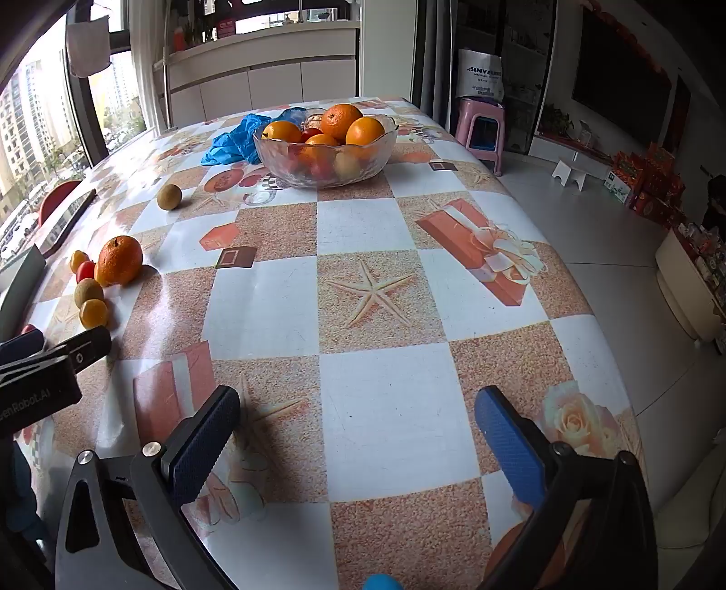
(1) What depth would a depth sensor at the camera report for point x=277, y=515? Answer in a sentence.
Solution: In camera coordinates, point x=277, y=515 has a depth of 8.4 cm.
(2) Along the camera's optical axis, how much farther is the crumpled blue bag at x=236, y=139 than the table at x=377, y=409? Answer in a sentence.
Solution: The distance from the camera to the crumpled blue bag at x=236, y=139 exceeds that to the table at x=377, y=409 by 13.2 cm.
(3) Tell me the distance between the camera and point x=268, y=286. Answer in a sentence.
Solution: Point x=268, y=286 is at a depth of 15.2 cm.
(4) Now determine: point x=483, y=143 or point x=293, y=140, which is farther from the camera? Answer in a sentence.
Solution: Looking at point x=483, y=143 and point x=293, y=140, the one further back is point x=483, y=143.
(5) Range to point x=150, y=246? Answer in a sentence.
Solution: The range from the camera to point x=150, y=246 is 17.9 cm.
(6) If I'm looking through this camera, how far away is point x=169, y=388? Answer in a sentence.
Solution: Judging by eye, point x=169, y=388 is 11.3 cm from the camera.
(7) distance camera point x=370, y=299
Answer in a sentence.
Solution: Point x=370, y=299 lies at roughly 14.7 cm from the camera.
